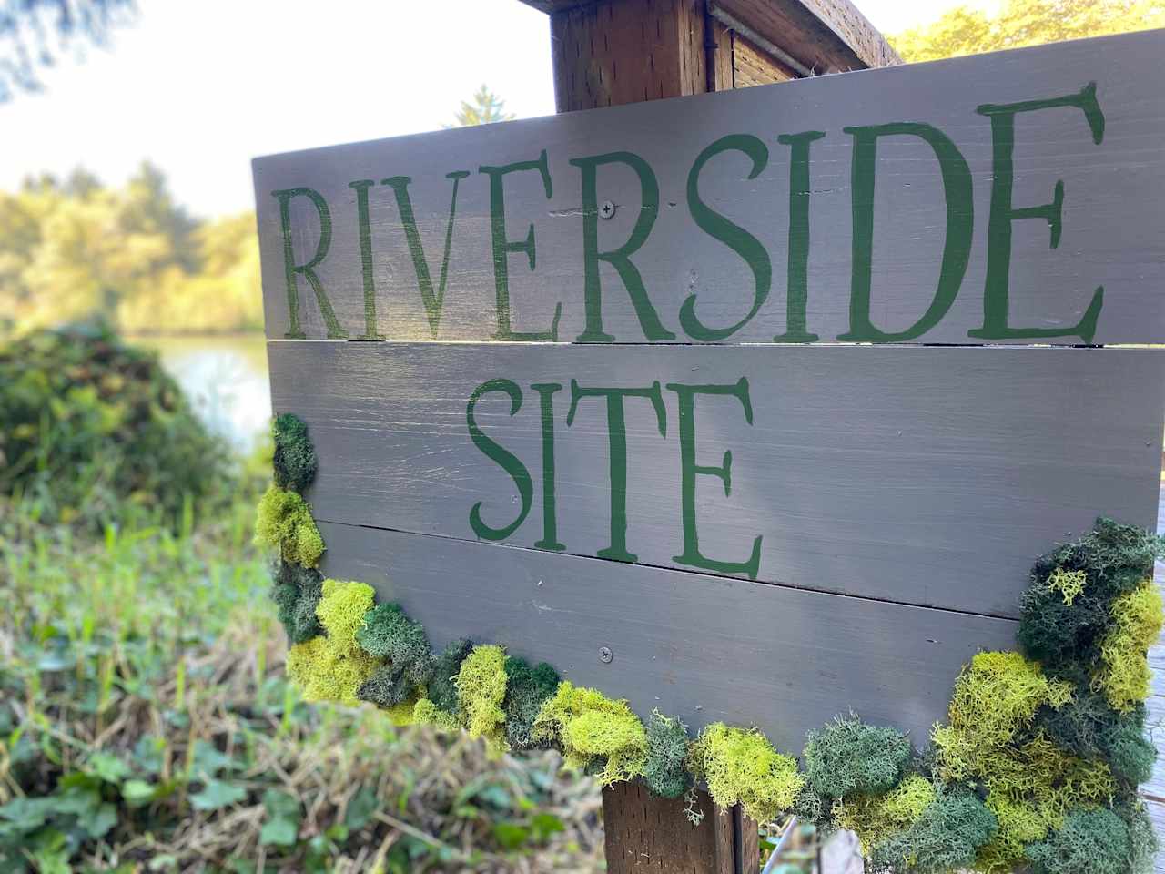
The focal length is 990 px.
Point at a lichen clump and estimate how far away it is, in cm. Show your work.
Location: (745, 770)
Edges: (697, 739), (794, 801)
Apparent span = √((794 - 697)² + (801 - 739)²) = 115 px
Actual span ≈ 6.5 cm
Depth = focal length × actual span / apparent span = 990 × 6.5 / 115 = 56.0 cm
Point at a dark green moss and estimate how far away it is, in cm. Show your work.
Location: (856, 757)
Edges: (805, 764), (911, 750)
Apparent span = √((911 - 805)² + (764 - 750)²) = 107 px
Actual span ≈ 5.8 cm
Depth = focal length × actual span / apparent span = 990 × 5.8 / 107 = 53.7 cm
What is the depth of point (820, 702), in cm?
55.7
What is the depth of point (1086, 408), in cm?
47.8
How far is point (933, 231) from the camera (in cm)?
50.3
